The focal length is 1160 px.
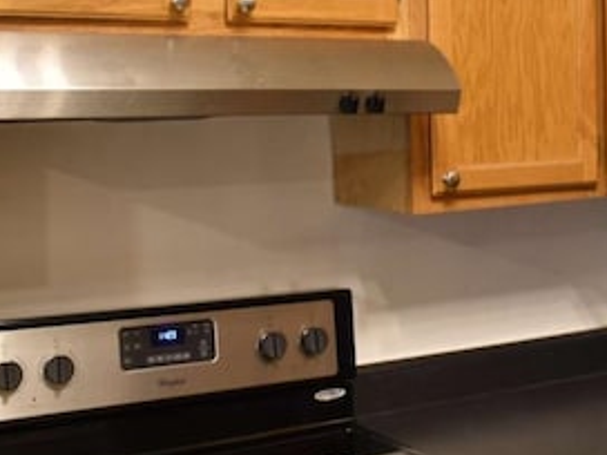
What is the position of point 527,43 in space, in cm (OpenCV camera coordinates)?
(42, -34, 213)

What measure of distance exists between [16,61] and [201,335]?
2.23 ft

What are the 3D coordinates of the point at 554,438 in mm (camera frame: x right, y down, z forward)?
(475, 399, 2176)

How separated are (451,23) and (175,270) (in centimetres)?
69

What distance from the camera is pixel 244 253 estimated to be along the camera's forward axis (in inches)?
88.3

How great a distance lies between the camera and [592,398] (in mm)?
2448

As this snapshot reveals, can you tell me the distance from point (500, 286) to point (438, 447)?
1.68 ft

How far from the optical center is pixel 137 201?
2149 mm

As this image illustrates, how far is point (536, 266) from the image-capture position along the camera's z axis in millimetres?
2581

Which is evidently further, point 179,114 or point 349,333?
point 349,333

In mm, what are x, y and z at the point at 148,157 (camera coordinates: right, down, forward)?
(-282, -130, 2149)

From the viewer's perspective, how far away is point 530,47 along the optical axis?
6.99ft

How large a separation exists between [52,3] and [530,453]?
1.13m

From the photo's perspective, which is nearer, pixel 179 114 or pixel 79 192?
pixel 179 114

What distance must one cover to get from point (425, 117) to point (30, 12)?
70 centimetres

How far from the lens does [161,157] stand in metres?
2.16

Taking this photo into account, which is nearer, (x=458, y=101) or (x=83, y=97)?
(x=83, y=97)

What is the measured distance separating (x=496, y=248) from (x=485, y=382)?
292mm

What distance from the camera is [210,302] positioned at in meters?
2.13

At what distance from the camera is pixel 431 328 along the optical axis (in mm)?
2455

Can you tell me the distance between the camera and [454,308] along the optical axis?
248cm
